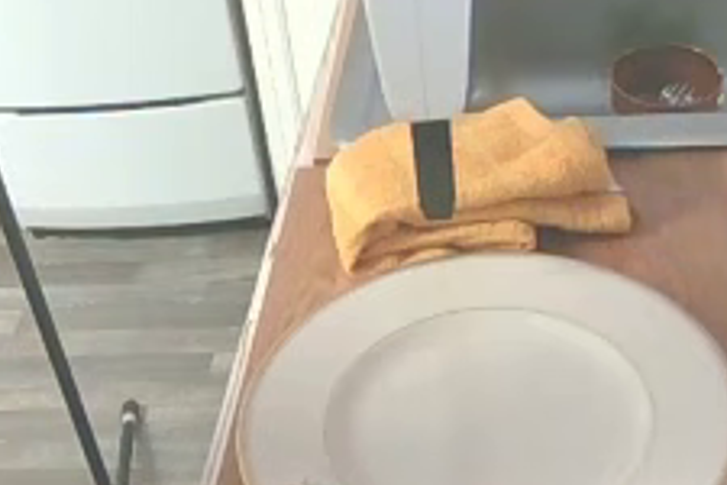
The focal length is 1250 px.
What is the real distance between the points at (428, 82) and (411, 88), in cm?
0.8
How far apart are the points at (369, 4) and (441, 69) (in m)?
0.04
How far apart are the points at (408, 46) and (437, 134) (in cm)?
8.6
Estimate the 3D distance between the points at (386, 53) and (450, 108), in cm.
4.3
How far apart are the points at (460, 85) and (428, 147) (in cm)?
7.9
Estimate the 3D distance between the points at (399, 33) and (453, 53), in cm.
2.7
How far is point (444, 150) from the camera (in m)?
0.66
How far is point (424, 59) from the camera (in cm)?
58.2
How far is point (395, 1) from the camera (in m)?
0.57
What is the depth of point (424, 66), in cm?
58.4
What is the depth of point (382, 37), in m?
0.58
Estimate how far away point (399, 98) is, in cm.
59.3
